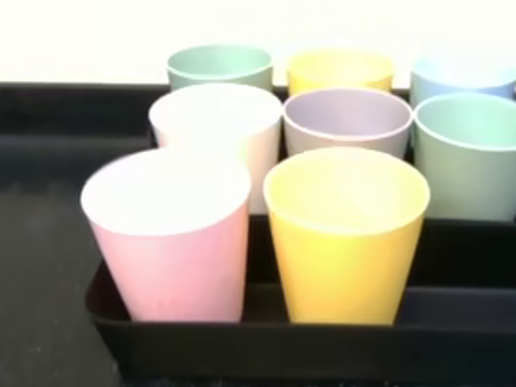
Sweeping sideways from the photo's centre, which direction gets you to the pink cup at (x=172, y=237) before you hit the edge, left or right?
left
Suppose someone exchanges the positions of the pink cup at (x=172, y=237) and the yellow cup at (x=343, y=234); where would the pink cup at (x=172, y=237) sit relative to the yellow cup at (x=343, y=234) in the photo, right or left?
right
